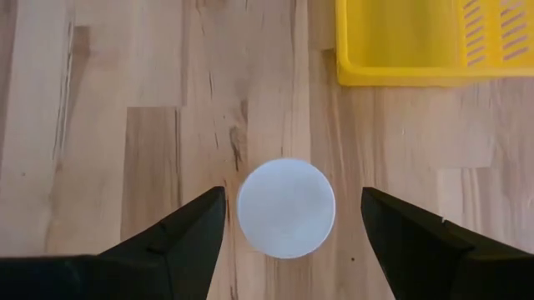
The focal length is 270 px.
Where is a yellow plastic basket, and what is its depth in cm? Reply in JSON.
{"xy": [400, 74], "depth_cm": 14.0}
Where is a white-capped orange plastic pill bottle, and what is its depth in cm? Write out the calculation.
Pixel: (287, 207)
Edges: (286, 158), (286, 258)
Size in the image = 258 − 158 = 100 px
Actual size ≈ 4.4 cm
Depth = focal length × actual size ÷ size in the image = 270 × 4.4 ÷ 100 = 11.9 cm
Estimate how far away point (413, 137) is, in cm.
19.1
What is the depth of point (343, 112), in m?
0.193
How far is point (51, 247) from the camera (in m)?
0.185
